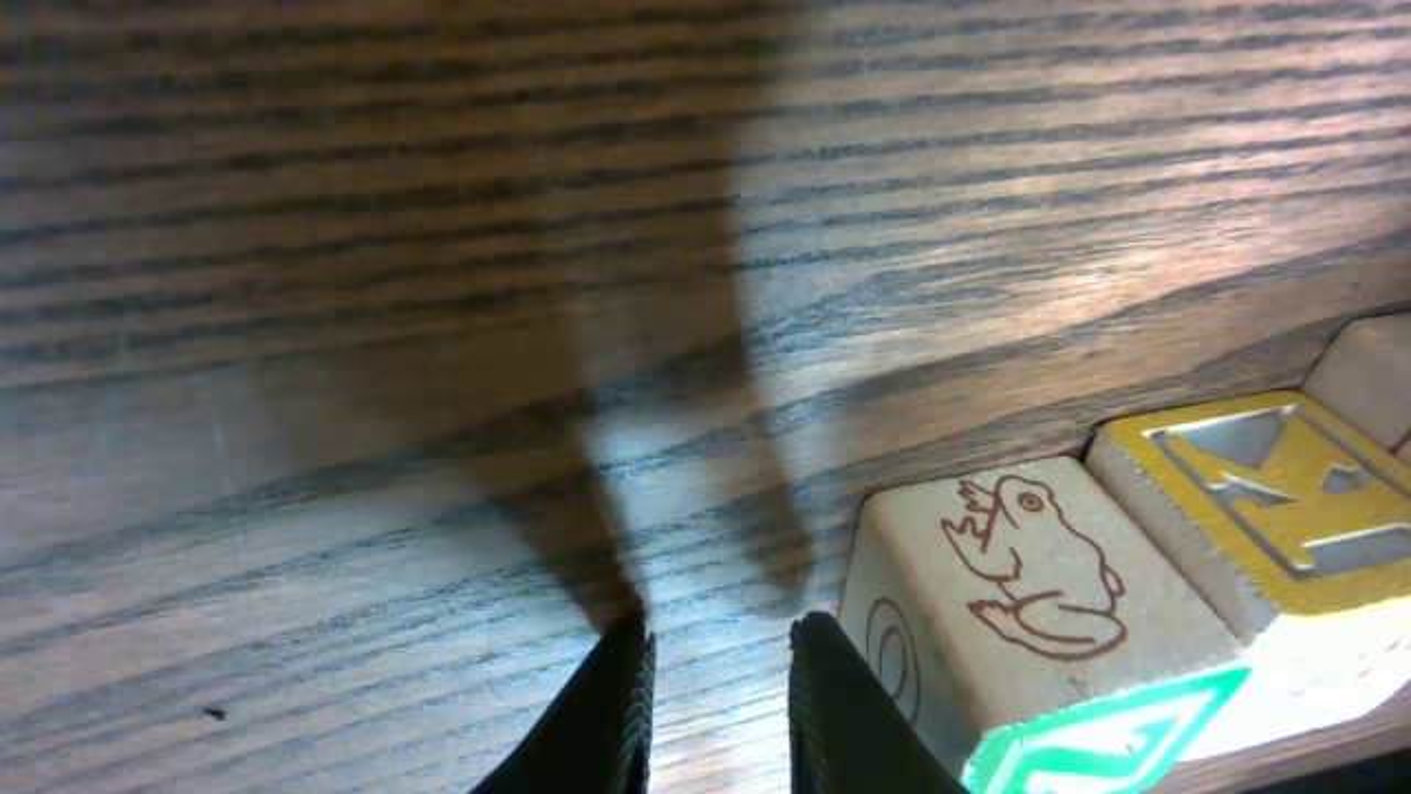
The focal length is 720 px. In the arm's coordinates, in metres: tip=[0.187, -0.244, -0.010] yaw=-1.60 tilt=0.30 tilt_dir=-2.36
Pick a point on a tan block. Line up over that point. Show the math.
Tan block: pixel (1257, 486)
Going straight down, the gripper lands at: (694, 626)
Offset right in the picture ≈ 0.062 m
Offset up in the picture ≈ 0.028 m
Picture right, in the arm's axes = (cos(yaw), sin(yaw)) = (cos(-1.60), sin(-1.60)) = (-0.029, -1.000)
Picture up, in the arm's axes = (-sin(yaw), cos(yaw)) = (1.000, -0.029)
Move = offset right * picture right + offset up * picture up = 0.062 * (-0.029, -1.000) + 0.028 * (1.000, -0.029) = (0.026, -0.063) m
Target = tip + move = (0.187, -0.244) + (0.026, -0.063) = (0.213, -0.307) m
Distance to move = sqrt(0.026^2 + (-0.063)^2) = 0.068 m
Lined up before the move (within 0.02 m)? 0.068 >= 0.02, so no
